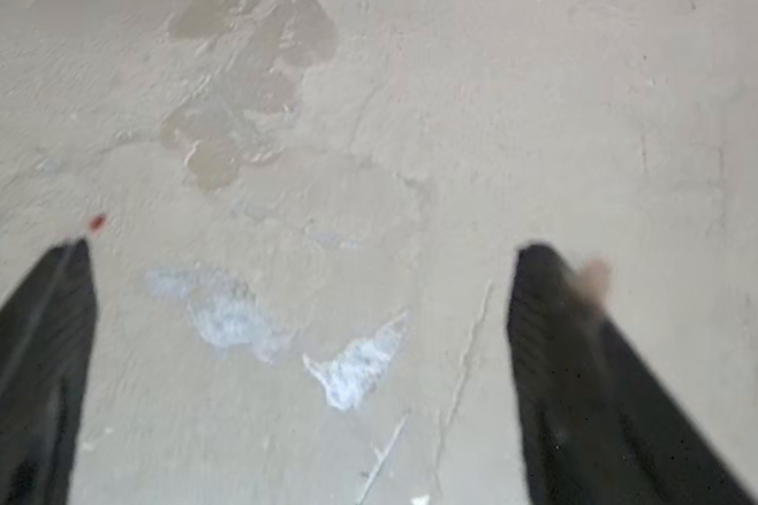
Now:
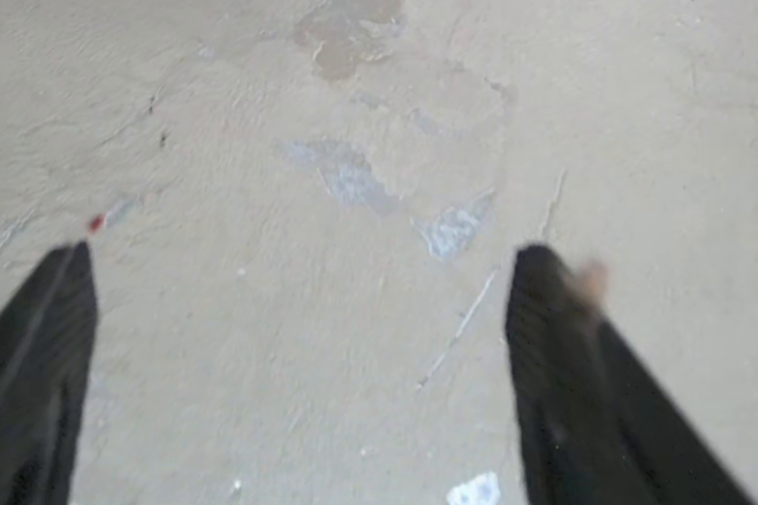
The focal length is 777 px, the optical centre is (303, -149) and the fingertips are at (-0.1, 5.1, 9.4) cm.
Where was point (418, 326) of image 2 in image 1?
[312, 494]
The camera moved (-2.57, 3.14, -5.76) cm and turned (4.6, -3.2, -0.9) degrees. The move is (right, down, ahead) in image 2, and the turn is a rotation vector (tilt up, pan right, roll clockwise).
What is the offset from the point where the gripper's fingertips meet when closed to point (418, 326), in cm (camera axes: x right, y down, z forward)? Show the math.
In image 1: (312, 494)
Lens distortion: small
Corrected for the turn = (312, 494) rotated by (-4.6, 3.2, 0.9) degrees = (346, 609)
Parallax in y = 609 − 326 = 283 px
Pixels from centre = 609 − (-149) = 758 px
Depth = (focal length × move down − pixels from centre × move ahead) ÷ parallax = (777 × 3.14 − 758 × (-5.76)) ÷ 283 = (2439.78 − (-4366.08)) ÷ 283 = 6805.86 ÷ 283 = 24.0 cm
Right of the camera ≈ 3.6 cm
Down from the camera ≈ 13.7 cm
From the fingertips = (right, down, depth) − fingertips = (3.6, 13.7, 24.0) − (-0.1, 5.1, 9.4) = (3.7, 8.6, 14.6) cm
Is that point where the fingertips would close? no
